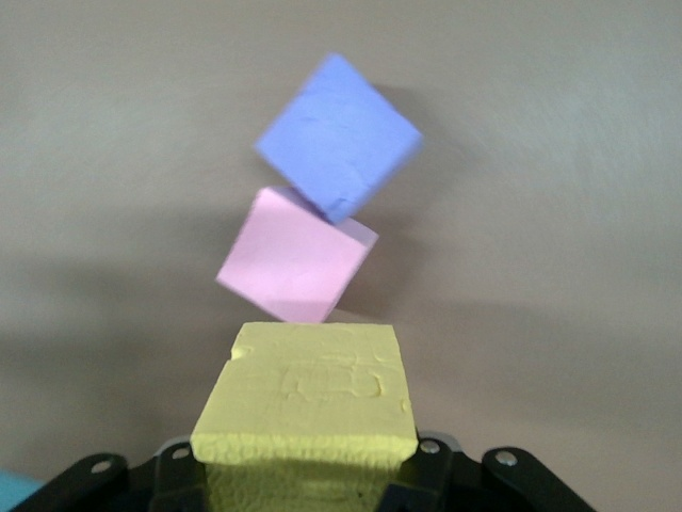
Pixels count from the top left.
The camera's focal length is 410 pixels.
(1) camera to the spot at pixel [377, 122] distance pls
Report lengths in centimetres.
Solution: 20.1 cm
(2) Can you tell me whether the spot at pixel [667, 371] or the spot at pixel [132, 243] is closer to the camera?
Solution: The spot at pixel [667, 371]
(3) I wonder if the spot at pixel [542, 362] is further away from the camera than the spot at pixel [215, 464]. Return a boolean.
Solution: True
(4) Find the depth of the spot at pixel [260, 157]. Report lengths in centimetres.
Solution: 27.3 cm
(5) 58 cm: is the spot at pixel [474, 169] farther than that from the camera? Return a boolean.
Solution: False
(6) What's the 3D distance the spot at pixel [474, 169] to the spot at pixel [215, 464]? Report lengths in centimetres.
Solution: 21.2 cm
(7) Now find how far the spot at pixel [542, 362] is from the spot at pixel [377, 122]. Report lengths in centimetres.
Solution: 18.5 cm
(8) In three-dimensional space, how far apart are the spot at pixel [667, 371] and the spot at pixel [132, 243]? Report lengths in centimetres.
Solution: 36.6 cm
